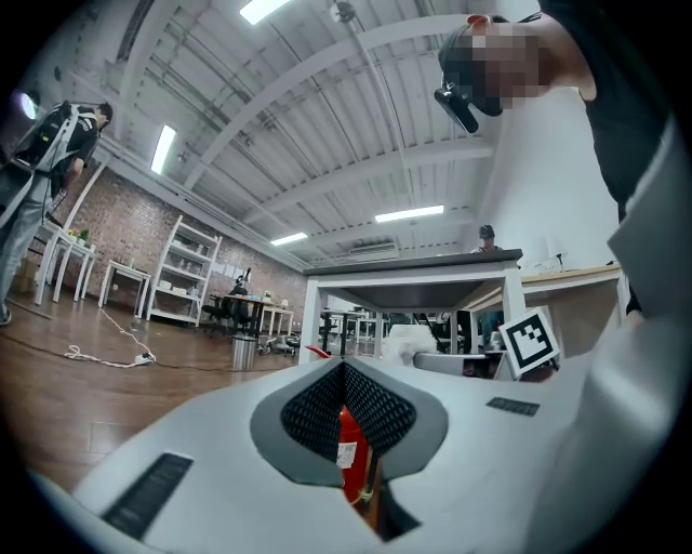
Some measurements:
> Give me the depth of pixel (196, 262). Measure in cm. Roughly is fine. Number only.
295
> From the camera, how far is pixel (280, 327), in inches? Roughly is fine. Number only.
201
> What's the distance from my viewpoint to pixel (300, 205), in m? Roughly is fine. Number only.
3.54
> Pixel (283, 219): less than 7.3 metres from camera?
Yep
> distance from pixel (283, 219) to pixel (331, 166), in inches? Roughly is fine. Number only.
83
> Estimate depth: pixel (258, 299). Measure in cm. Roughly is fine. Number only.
229
